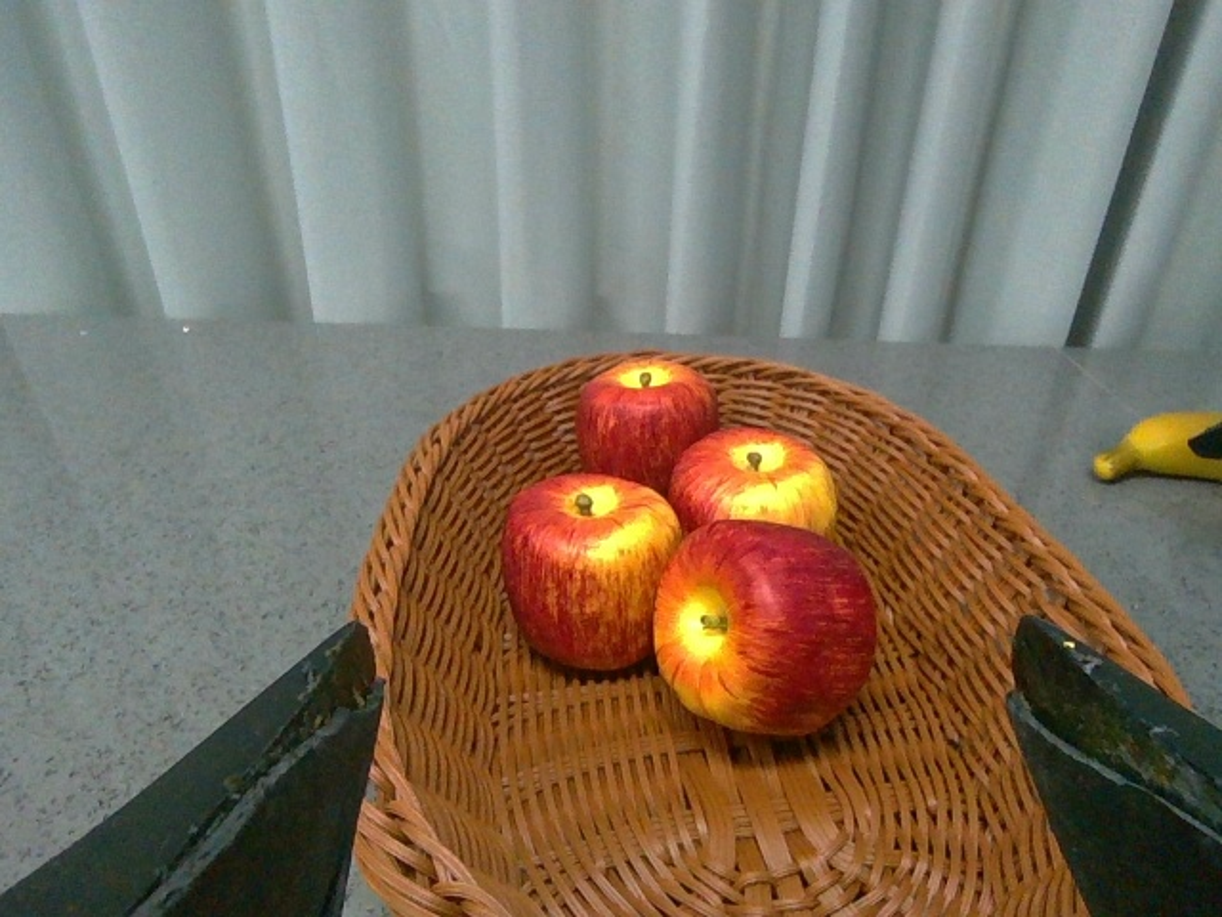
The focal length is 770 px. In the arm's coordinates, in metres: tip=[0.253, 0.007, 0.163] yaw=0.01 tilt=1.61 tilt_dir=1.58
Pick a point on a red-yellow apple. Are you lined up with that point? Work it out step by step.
Red-yellow apple: pixel (766, 619)
Where the gripper would land if lowered vertically: below the image
Gap right in the image ≈ 0.039 m
Gap up in the image ≈ 0.096 m
Image right, in the arm's axes = (cos(yaw), sin(yaw)) = (cos(0.01), sin(0.01)) = (1.000, 0.010)
Image up, in the arm's axes = (-sin(yaw), cos(yaw)) = (-0.010, 1.000)
Move = gap right × image right + gap up × image up = 0.039 × (1.000, 0.010) + 0.096 × (-0.010, 1.000) = (0.038, 0.096) m
Goal = tip + move = (0.253, 0.007) + (0.038, 0.096) = (0.291, 0.103) m
Length of the move = √(0.038² + 0.096²) = 0.103 m
Lined up (within 0.02 m)? 0.103 ≥ 0.02, so no
